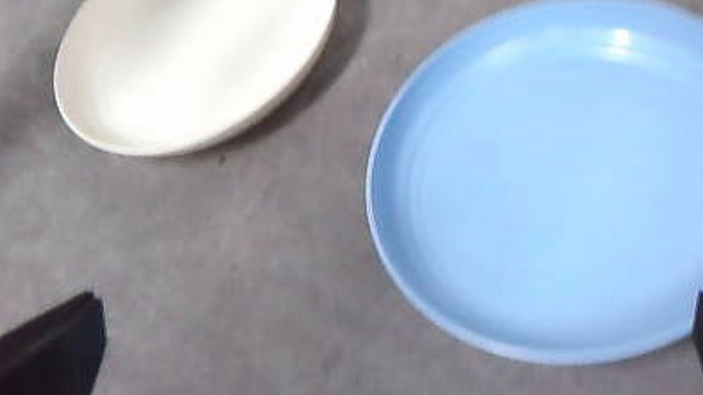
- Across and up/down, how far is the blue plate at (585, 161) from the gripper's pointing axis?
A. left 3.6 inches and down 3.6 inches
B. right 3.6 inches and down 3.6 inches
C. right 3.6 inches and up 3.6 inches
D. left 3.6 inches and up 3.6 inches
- B.
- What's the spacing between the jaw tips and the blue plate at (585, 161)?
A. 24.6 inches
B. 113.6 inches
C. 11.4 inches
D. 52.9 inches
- C.
